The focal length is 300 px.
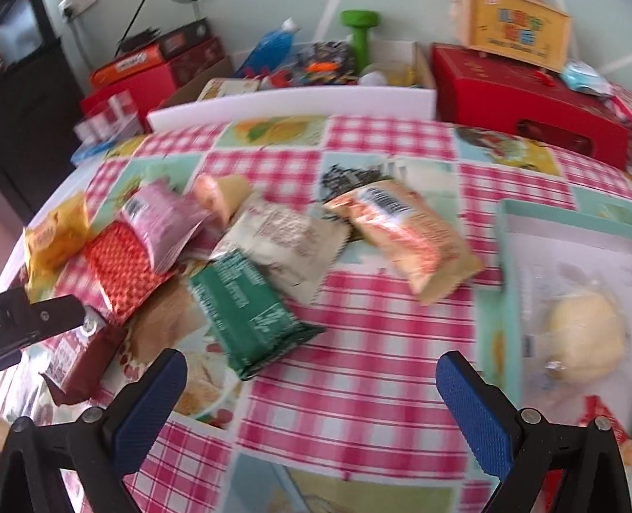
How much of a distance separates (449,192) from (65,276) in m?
0.379

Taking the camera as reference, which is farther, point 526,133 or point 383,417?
point 526,133

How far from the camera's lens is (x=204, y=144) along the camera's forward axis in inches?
11.94

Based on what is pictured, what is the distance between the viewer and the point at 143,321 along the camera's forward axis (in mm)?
190

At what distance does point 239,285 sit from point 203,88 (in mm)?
505

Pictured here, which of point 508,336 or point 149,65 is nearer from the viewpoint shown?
point 508,336

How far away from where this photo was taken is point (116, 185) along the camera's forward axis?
0.967ft

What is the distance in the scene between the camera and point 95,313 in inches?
6.76

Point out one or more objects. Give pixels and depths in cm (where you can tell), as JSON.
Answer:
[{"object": "orange packet", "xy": [411, 235], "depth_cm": 16.3}, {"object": "white packet", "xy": [288, 246], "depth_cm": 19.5}, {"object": "yellow carry box", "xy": [514, 27]}, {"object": "white board", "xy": [294, 103], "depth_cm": 33.0}, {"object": "pale tray", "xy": [514, 232], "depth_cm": 19.5}, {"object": "green packet", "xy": [250, 309], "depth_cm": 16.0}]

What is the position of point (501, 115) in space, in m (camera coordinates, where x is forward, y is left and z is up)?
(0.313, -0.248, 0.190)

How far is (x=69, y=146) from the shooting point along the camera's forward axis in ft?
1.605

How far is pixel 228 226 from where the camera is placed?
0.726ft

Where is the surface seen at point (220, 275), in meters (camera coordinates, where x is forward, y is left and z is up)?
(0.175, 0.058, -0.011)

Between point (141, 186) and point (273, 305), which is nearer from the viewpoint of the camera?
point (273, 305)

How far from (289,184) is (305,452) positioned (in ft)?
0.673

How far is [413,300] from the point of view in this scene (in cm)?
17.9

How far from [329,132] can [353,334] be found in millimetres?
204

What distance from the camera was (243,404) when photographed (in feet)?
0.491
